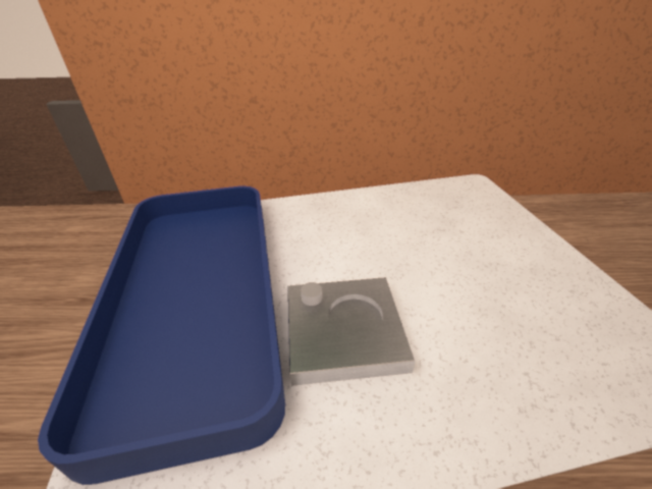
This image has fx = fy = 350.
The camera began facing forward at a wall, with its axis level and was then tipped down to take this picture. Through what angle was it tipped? 38 deg.
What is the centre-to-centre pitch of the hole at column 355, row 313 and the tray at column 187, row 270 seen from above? 6 inches.
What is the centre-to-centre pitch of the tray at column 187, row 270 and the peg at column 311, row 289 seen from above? 4 inches.
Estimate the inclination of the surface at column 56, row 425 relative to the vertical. 0 deg.
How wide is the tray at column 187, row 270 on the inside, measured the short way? 5 inches.
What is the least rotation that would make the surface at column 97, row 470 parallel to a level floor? 90 deg.
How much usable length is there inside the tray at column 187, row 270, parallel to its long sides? 11 inches.
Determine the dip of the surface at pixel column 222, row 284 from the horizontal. 0 deg.
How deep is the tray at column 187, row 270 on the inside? 1 inch.
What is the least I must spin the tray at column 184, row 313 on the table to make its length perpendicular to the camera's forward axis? 78 deg.
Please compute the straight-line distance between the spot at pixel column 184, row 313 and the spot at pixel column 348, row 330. 5 inches.
